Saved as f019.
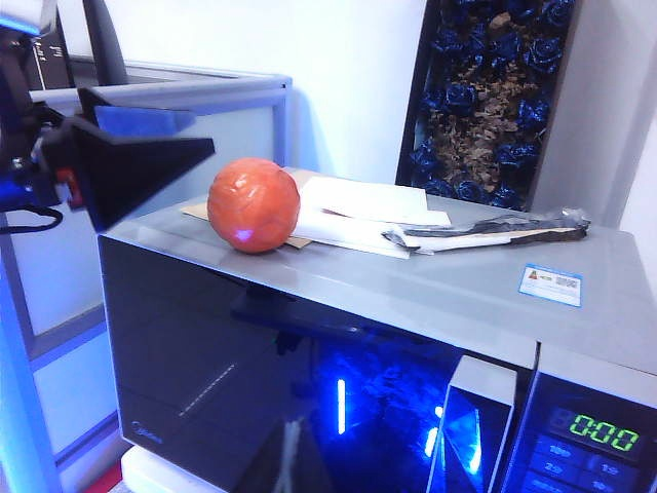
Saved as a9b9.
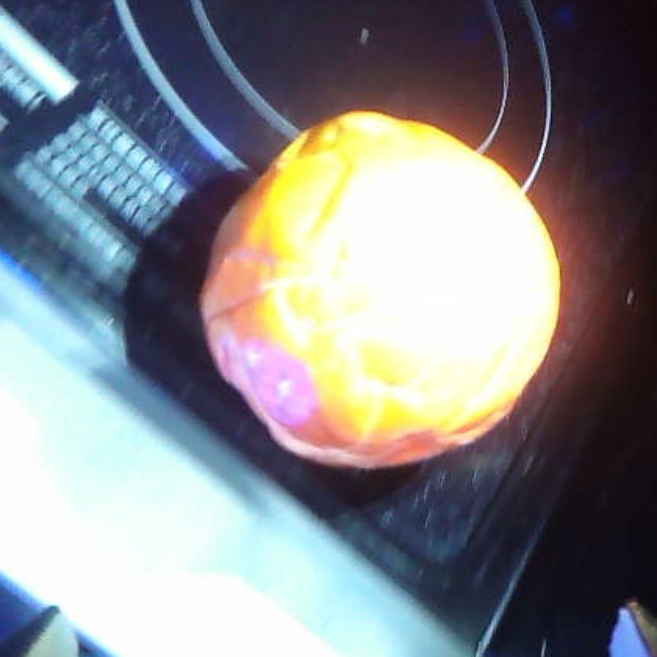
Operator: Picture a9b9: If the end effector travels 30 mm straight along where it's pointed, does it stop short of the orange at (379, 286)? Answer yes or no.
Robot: yes
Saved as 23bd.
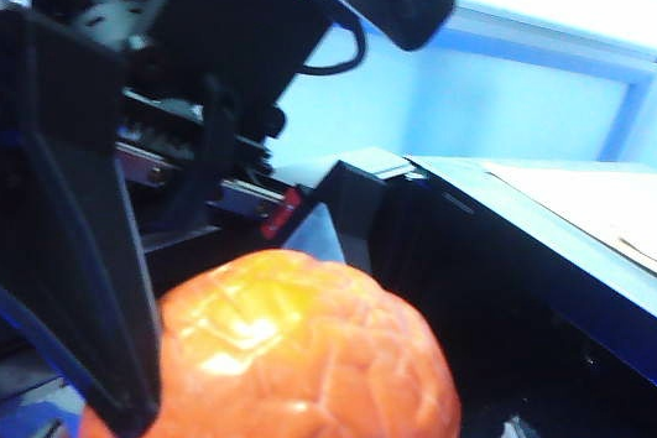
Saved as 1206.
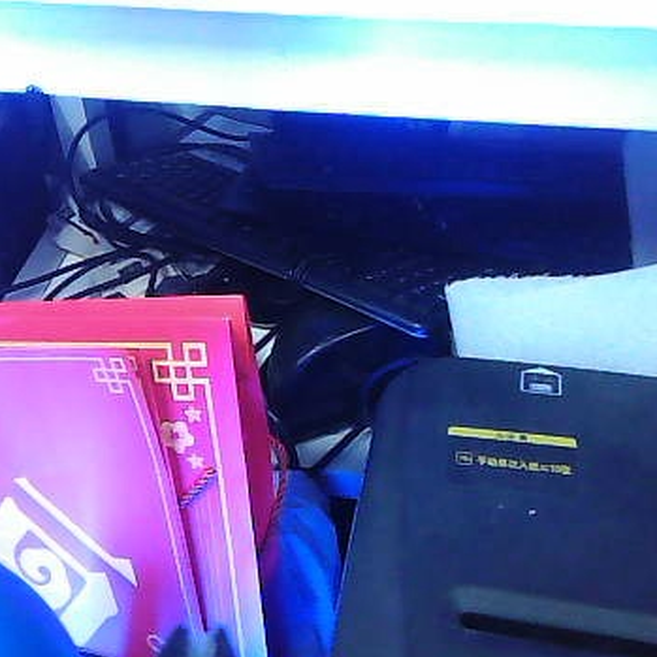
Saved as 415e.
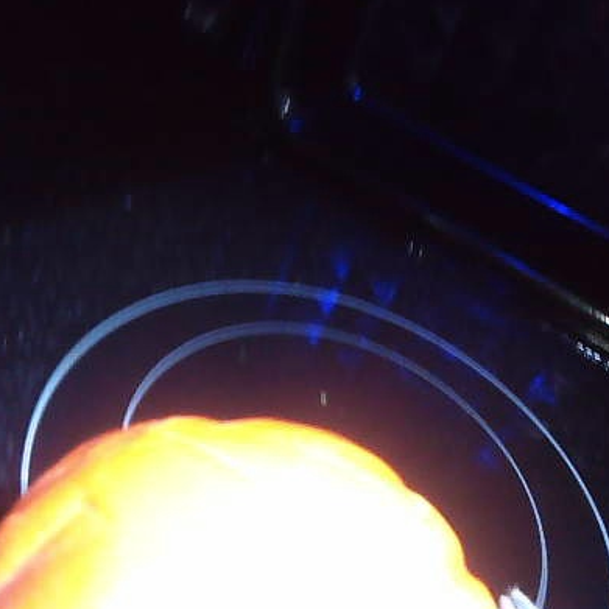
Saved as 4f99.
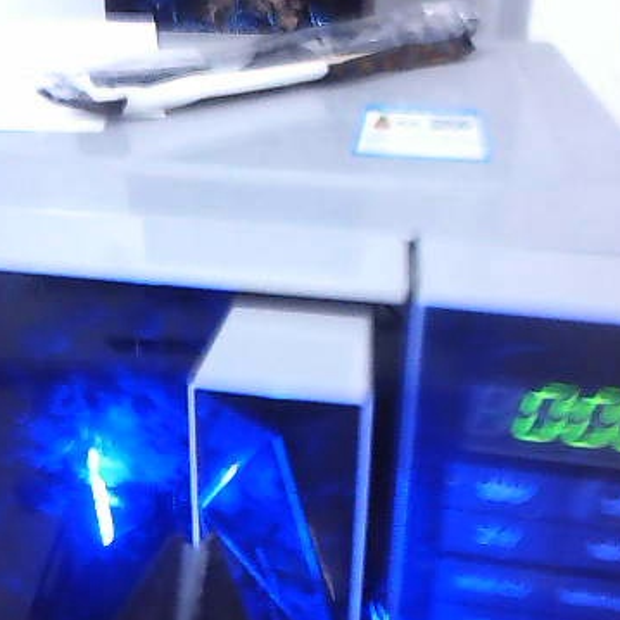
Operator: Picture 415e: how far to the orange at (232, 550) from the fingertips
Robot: 24 mm
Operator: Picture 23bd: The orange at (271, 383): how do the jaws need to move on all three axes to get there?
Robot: 2 mm left; 11 mm up; 0 mm back
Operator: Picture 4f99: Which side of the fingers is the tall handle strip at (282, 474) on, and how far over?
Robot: 11 mm right
